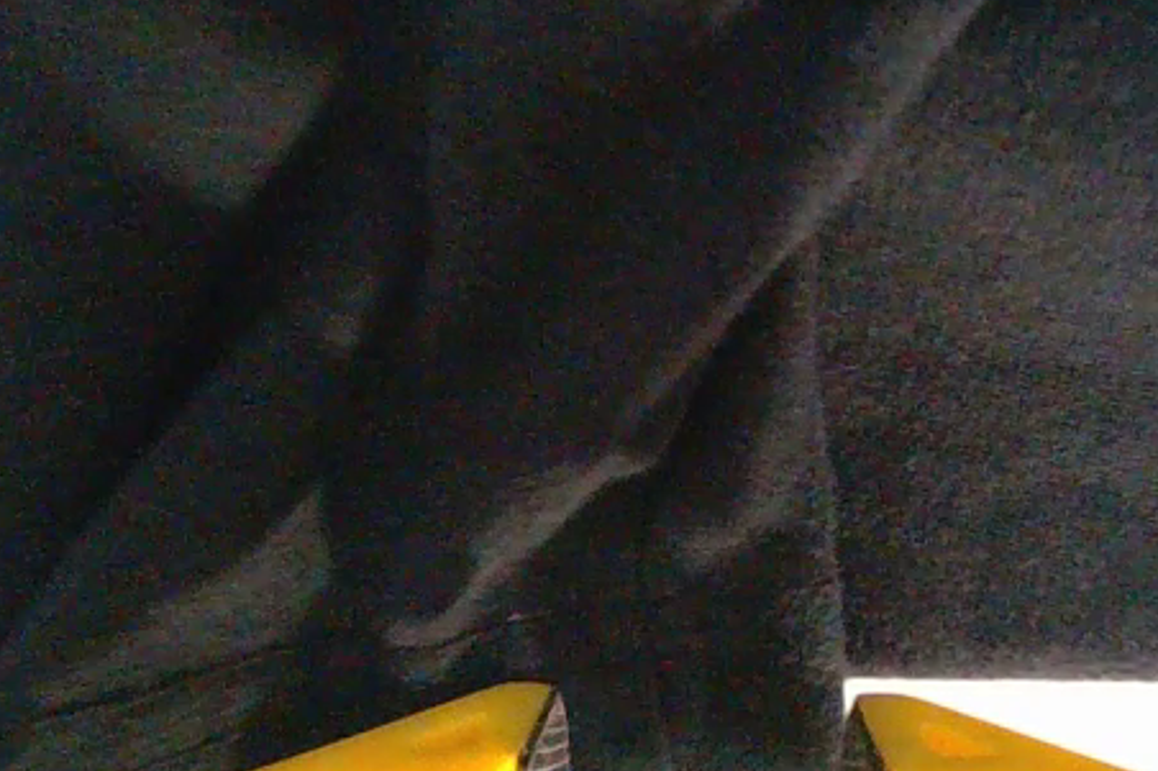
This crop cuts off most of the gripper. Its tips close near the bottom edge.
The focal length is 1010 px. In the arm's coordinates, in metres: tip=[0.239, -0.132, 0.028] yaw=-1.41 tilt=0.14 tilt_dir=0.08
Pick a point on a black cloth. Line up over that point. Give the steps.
Black cloth: at (390, 126)
Spot straight below the gripper: (703, 695)
Offset right in the image ~ -0.025 m
Offset up in the image ~ 0.056 m
Image right, in the arm's axes = (cos(yaw), sin(yaw)) = (cos(-1.41), sin(-1.41)) = (0.160, -0.987)
Image up, in the arm's axes = (-sin(yaw), cos(yaw)) = (0.987, 0.160)
Move = offset right * image right + offset up * image up = -0.025 * (0.160, -0.987) + 0.056 * (0.987, 0.160) = (0.051, 0.034) m
Goal = tip + move = (0.239, -0.132) + (0.051, 0.034) = (0.290, -0.098) m
Distance to move = sqrt(0.051**2 + 0.034**2) = 0.061 m
Lined up already (within 0.02 m)? 0.061 >= 0.02, so no
